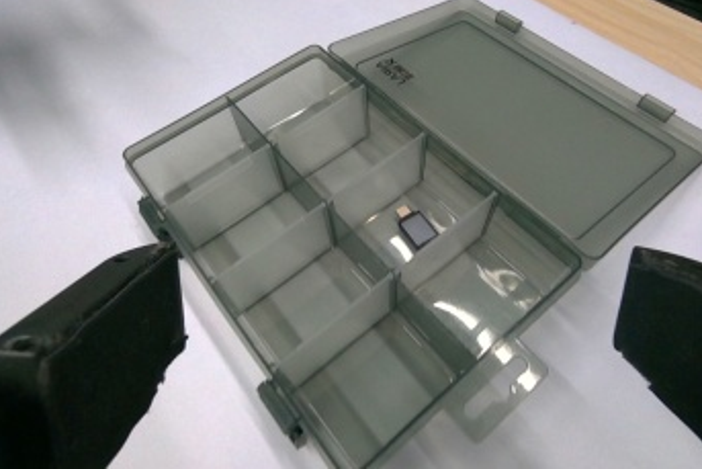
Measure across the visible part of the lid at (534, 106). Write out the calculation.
True span: about 19.7 cm
Opposite edges: (417, 14), (656, 203)
Span in pixels = sqrt((656 - 417)^2 + (203 - 14)^2) = 305 px
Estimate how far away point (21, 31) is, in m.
0.375
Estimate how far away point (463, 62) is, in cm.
30.4
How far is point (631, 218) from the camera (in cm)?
23.5
